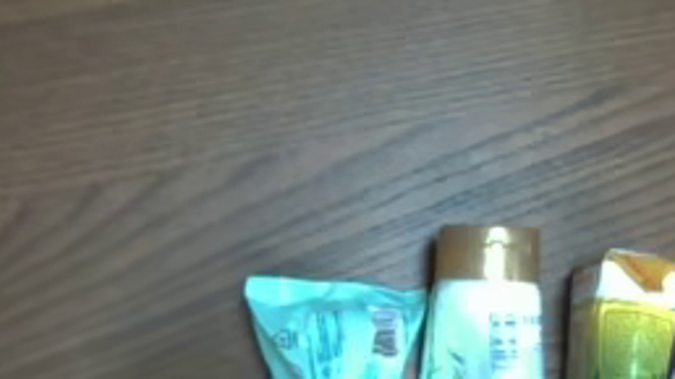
depth to the point at (231, 199) = 43cm.
the point at (270, 3) distance to camera = 45cm.
the point at (64, 158) z distance from camera = 43cm.
the point at (35, 369) depth (from camera) = 41cm.
the point at (244, 197) distance from viewpoint = 43cm.
